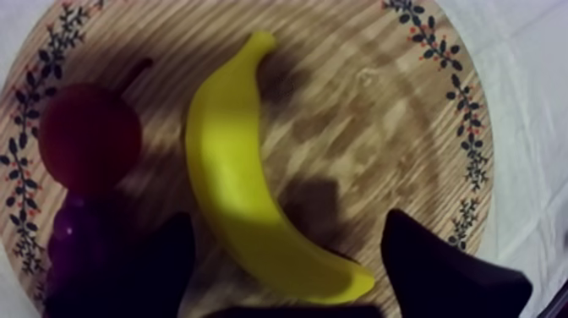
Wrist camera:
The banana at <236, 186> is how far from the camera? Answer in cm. ~14.6 cm.
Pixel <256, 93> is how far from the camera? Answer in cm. ~15.2 cm.
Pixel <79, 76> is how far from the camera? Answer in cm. ~14.0 cm.
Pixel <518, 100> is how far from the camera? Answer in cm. ~21.7 cm.
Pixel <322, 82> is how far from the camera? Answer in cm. ~17.5 cm.
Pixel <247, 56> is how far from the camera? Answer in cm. ~15.3 cm.
